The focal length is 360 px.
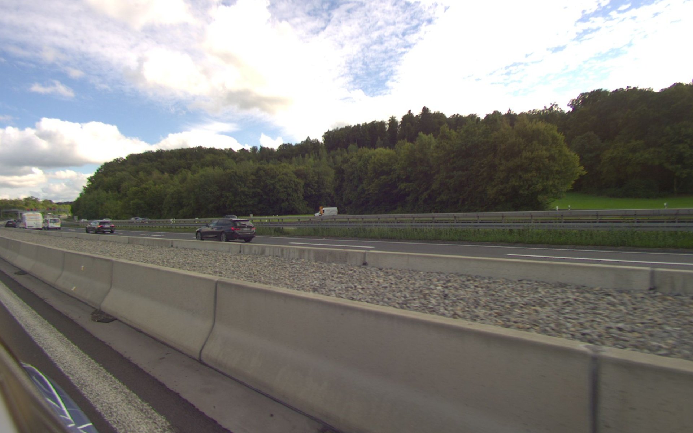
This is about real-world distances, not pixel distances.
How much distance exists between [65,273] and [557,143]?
140 ft

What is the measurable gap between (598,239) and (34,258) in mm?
20914

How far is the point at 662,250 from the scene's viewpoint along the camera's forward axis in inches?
548

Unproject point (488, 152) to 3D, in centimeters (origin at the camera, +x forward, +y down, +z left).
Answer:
(4283, -728, -1759)

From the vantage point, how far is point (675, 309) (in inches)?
113

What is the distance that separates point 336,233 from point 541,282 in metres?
21.9

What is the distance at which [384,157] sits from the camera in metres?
60.0

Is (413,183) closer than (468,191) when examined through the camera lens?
No

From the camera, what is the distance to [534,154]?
36.3m

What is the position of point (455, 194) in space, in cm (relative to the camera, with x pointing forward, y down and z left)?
(4564, -261, -1451)

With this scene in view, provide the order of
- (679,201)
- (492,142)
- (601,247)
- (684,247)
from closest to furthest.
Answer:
(684,247), (601,247), (492,142), (679,201)

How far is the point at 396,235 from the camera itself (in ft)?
72.4

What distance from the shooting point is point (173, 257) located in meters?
8.02

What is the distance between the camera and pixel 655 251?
13631 millimetres

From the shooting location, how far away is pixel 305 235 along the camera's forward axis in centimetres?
2760

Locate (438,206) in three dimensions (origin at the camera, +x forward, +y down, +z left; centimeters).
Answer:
(5137, -128, -1394)

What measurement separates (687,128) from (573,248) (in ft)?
304

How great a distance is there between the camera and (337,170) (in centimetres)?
7094

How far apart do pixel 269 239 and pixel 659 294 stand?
696 inches

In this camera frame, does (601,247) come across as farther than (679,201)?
No

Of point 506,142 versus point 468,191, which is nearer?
point 506,142

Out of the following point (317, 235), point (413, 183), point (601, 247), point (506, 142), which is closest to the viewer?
point (601, 247)

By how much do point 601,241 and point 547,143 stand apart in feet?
86.2
